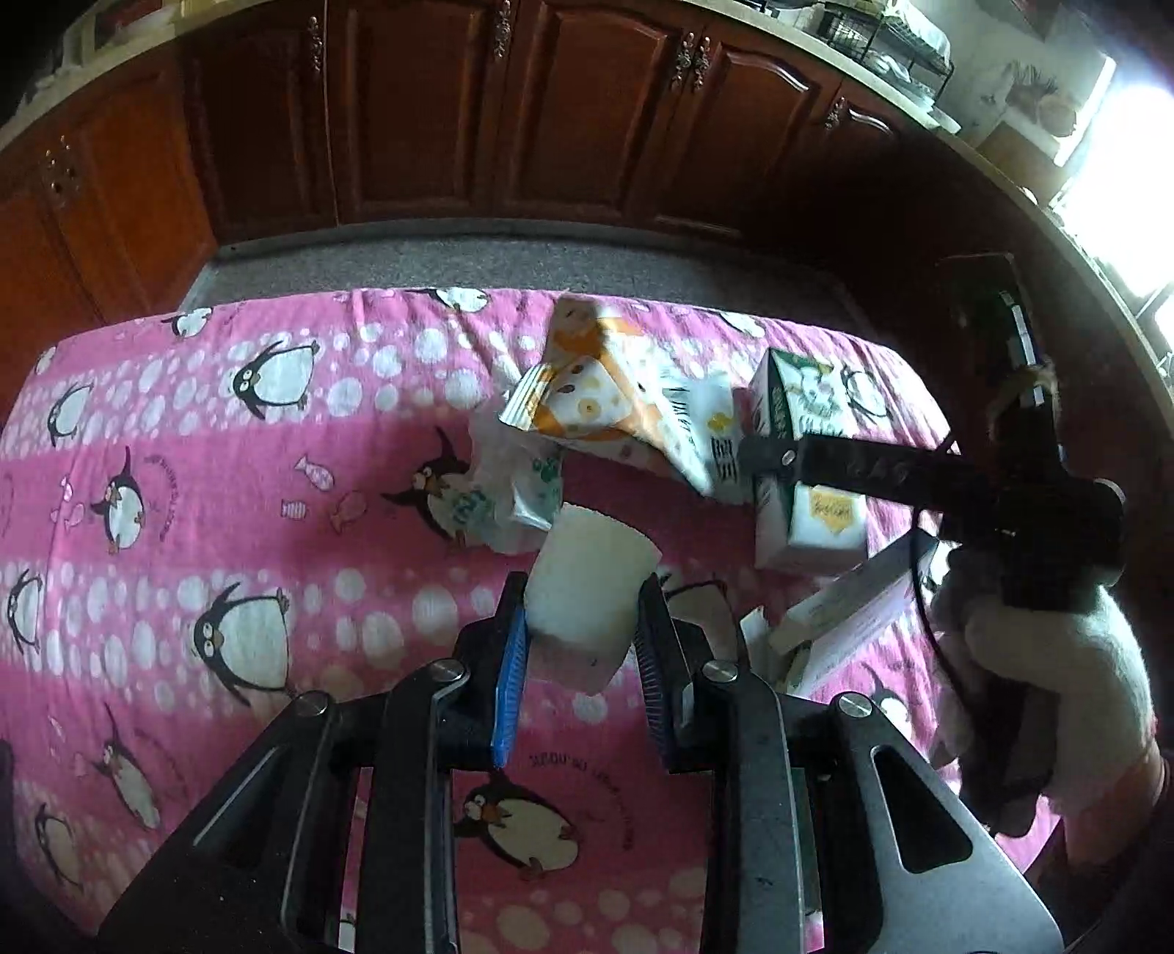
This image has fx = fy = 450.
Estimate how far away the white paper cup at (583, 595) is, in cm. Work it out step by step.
Real size ≈ 4.6 cm
Edges: (554, 681), (611, 518)
Size in the image = √((611 - 554)² + (681 - 518)²) = 173 px
Depth = focal length · real size / size in the image = 450 · 4.6 / 173 = 12.0 cm
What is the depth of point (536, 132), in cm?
81.5
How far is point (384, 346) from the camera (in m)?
0.219
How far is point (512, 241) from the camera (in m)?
1.092
